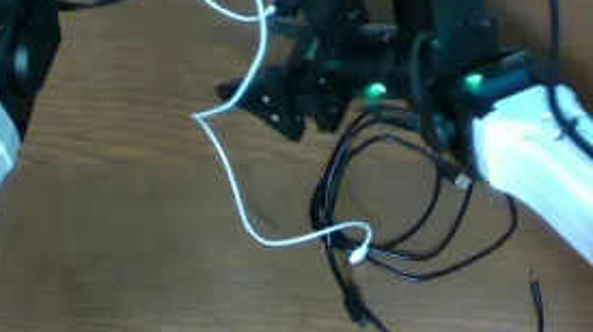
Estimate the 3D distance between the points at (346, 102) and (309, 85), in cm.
5.9
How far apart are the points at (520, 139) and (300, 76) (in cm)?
19.5
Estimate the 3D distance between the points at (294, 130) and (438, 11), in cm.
16.1
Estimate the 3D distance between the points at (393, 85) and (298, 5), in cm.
12.5
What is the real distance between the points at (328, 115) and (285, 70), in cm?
5.1
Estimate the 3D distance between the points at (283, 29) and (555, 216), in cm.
33.5
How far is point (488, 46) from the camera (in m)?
0.69
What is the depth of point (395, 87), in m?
0.73
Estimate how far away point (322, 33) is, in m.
0.75
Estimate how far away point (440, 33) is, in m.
0.67
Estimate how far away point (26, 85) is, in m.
0.49
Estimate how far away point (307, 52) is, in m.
0.74
